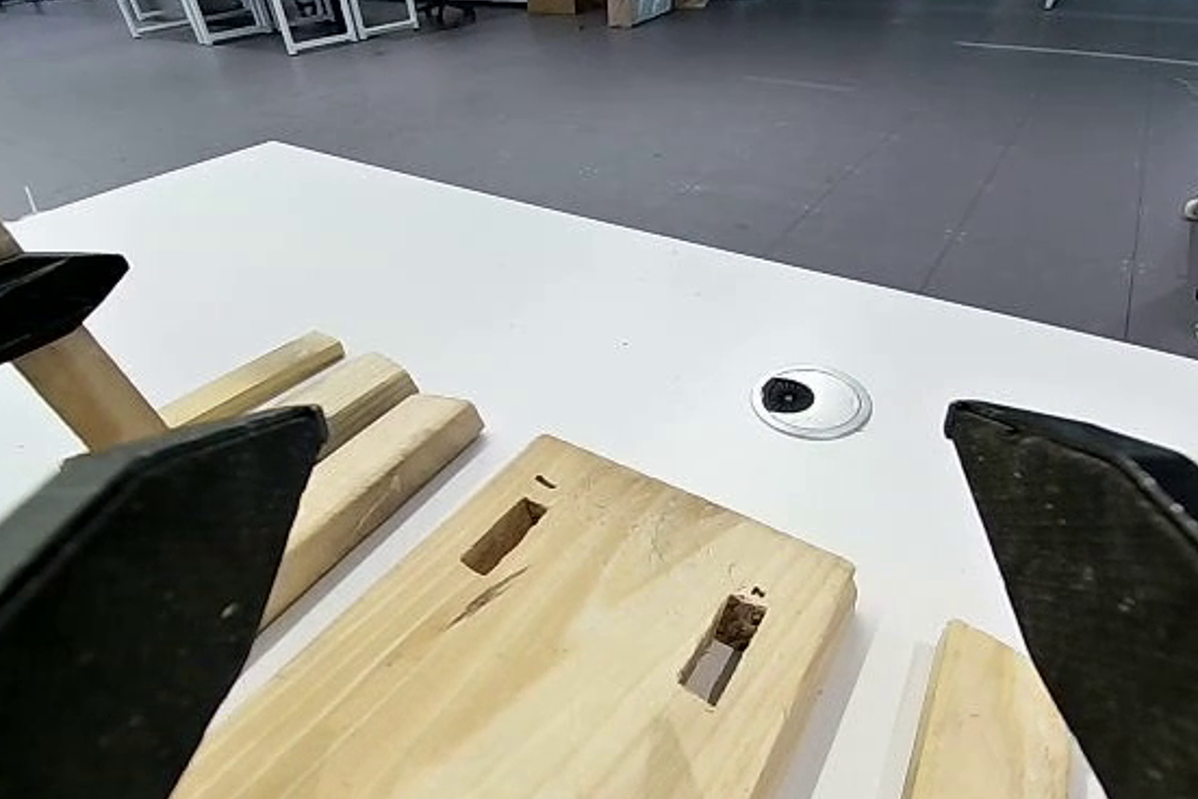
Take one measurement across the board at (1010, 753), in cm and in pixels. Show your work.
Actual span ~ 3.9 cm
Endpoints: (913, 747), (1069, 757)
Apparent span = sqrt((1069 - 913)**2 + (757 - 747)**2) = 156 px
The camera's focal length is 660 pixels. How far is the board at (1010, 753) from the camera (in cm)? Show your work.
Depth = focal length * actual span / apparent span = 660 * 3.9 / 156 = 16.5 cm
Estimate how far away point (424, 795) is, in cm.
17.0
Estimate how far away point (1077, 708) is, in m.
0.072
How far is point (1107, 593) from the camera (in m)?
0.067
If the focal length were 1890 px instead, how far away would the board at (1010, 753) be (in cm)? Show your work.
Depth = focal length * actual span / apparent span = 1890 * 3.9 / 156 = 47.2 cm
